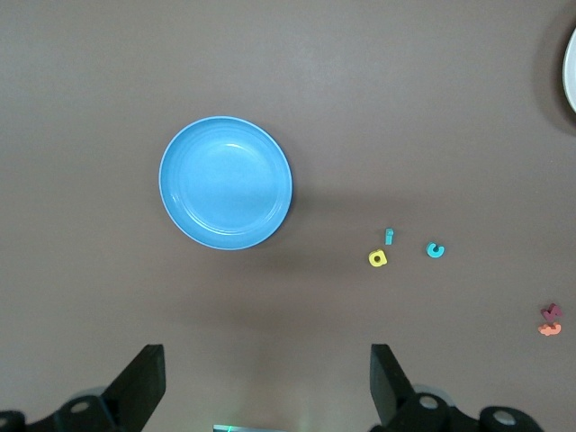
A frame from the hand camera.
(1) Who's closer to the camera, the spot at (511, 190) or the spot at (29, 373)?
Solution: the spot at (511, 190)
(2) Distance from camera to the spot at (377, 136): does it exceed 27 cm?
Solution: yes
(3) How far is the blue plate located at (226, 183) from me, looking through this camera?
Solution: 53.1 cm
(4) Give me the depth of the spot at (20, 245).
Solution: 58.9 cm
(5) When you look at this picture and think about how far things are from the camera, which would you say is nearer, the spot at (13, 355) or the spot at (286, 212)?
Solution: the spot at (286, 212)
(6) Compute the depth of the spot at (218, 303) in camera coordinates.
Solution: 59.4 cm
